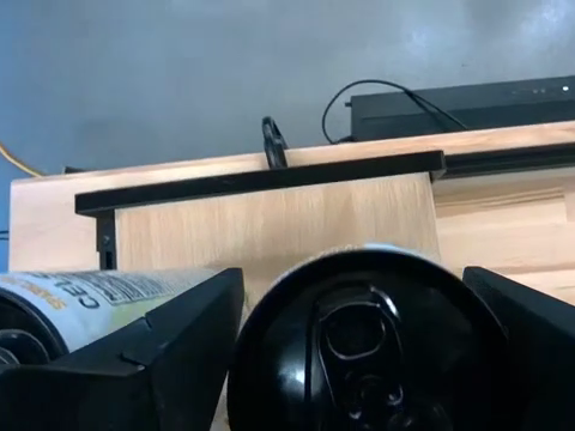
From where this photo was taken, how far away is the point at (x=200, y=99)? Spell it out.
one hundred thirty-eight centimetres

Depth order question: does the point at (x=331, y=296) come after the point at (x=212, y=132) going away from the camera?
no

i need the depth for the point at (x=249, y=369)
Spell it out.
eight centimetres

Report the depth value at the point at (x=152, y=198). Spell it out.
twenty-four centimetres

